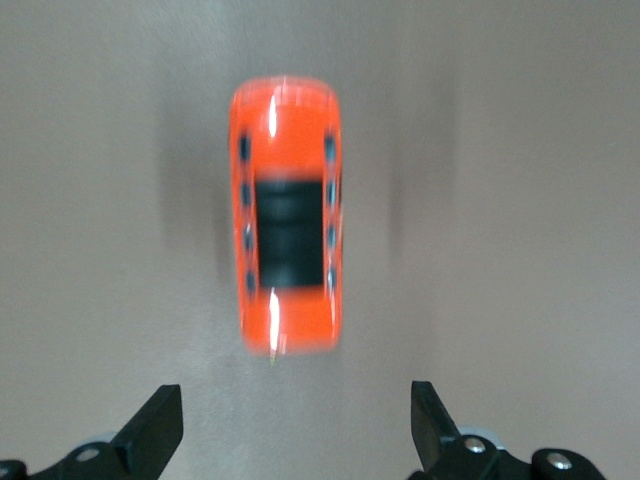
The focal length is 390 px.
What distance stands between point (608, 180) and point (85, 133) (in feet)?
0.954

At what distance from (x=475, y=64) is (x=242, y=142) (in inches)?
5.53

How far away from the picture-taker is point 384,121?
0.676 feet

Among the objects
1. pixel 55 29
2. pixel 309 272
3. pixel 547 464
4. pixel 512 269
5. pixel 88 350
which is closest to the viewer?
pixel 547 464

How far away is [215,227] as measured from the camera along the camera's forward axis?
20.3 centimetres

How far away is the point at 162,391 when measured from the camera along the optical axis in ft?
0.464

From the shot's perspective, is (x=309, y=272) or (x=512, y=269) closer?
(x=309, y=272)

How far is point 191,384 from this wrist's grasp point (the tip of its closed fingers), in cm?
8.4

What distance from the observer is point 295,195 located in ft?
0.484

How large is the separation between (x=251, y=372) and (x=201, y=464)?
0.064m

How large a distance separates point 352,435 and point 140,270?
158mm

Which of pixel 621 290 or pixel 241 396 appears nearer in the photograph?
pixel 241 396

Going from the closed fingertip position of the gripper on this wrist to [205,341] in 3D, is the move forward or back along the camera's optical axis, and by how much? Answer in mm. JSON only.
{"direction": "forward", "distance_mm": 49}

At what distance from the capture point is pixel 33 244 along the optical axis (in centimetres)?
19.2

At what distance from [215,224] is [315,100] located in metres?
0.088

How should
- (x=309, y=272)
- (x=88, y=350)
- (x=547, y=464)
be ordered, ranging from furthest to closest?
(x=88, y=350)
(x=309, y=272)
(x=547, y=464)

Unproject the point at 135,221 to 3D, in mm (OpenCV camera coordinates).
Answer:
(-96, -12, 197)

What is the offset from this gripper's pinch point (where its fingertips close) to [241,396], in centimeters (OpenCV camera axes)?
(-3.7, 2.5, 5.8)

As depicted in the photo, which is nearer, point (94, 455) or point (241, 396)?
point (94, 455)

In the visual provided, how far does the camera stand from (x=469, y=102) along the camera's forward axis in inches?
8.30

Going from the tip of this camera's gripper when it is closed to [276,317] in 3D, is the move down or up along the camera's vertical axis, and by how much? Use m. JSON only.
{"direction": "up", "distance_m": 0.033}

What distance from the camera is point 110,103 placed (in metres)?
0.186

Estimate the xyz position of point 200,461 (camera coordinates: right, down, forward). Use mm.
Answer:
(-72, 127, 225)

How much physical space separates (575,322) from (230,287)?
216 millimetres

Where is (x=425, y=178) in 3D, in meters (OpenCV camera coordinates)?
(0.057, -0.037, 0.215)

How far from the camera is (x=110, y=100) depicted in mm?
186

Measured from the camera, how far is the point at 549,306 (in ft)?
0.789
